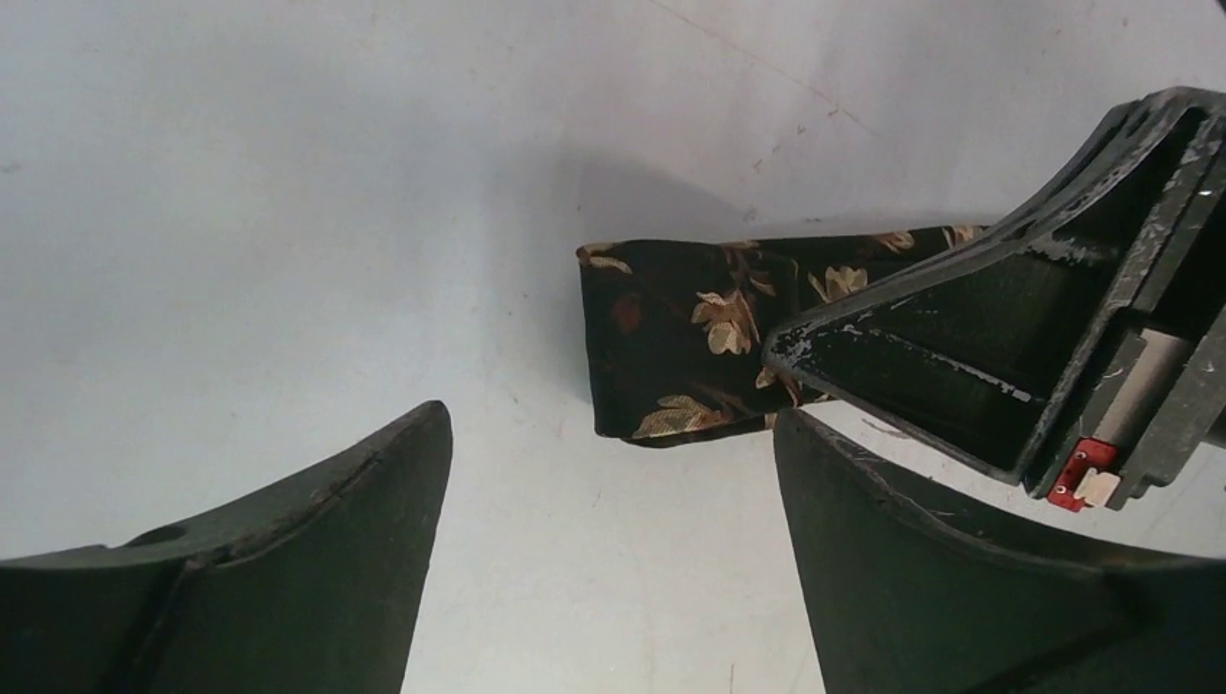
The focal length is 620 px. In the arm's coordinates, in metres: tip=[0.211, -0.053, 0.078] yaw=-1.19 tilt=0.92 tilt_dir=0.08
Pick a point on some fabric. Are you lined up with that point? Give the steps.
Fabric: pixel (687, 302)
Spot straight below the gripper: (530, 393)
Offset right in the image: about 0.035 m
Offset up in the image: about 0.030 m
Image right, in the arm's axes = (cos(yaw), sin(yaw)) = (cos(-1.19), sin(-1.19)) = (0.372, -0.928)
Image up, in the arm's axes = (-sin(yaw), cos(yaw)) = (0.928, 0.372)
Move = offset right * image right + offset up * image up = 0.035 * (0.372, -0.928) + 0.030 * (0.928, 0.372) = (0.041, -0.021) m
Goal = tip + move = (0.211, -0.053) + (0.041, -0.021) = (0.252, -0.074) m
Length of the move = sqrt(0.041^2 + (-0.021)^2) = 0.046 m
Lined up (within 0.02 m)? 0.046 >= 0.02, so no
